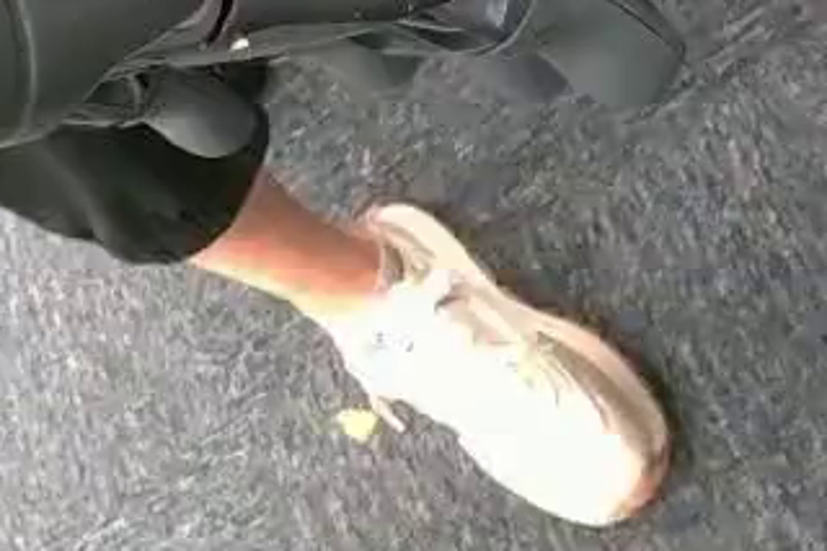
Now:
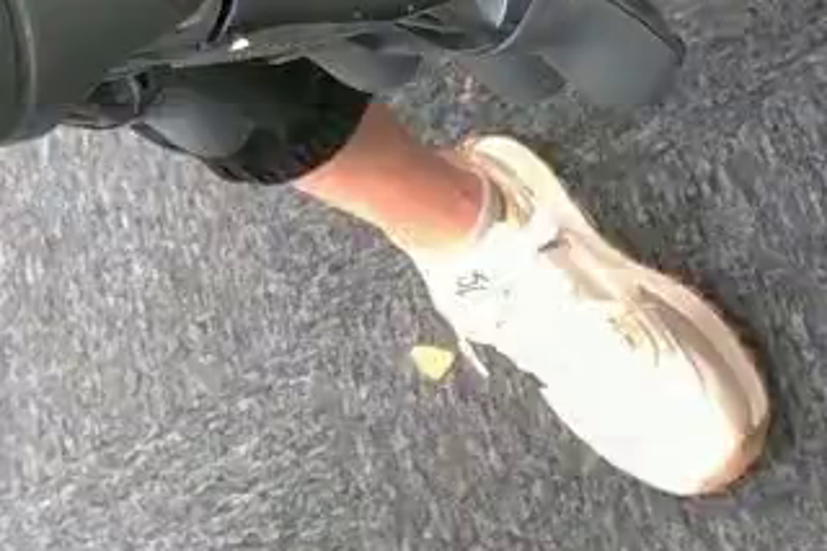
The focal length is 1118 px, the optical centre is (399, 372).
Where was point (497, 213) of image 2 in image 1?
[395, 274]
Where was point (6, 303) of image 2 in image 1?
out of view
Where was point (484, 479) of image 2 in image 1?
[416, 532]
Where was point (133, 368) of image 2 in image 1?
[75, 461]
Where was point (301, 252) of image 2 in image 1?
[225, 331]
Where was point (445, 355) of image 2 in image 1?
[368, 417]
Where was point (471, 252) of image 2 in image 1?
[375, 312]
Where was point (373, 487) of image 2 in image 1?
out of view
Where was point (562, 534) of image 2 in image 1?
out of view
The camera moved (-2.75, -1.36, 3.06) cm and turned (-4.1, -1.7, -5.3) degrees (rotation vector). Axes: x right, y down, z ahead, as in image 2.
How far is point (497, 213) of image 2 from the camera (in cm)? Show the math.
In image 1: (395, 274)
Lens distortion: small
Corrected for the turn = (395, 274) rotated by (4.1, 1.7, 5.3) degrees = (441, 194)
Parallax in x = 441 − 497 = -56 px
Pixels from centre = 441 − 399 = 42 px
Depth = (focal length × move right − pixels from centre × move ahead) / parallax = (1118 × (-2.75) − 42 × 3.06) / (-56) = (-3074.5 − 128.52) / (-56) = -3203.02 / (-56) = 57.2 cm
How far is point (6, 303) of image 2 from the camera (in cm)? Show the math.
In image 1: out of view, so can't triangulate
Estimated depth ≈ 98.9 cm
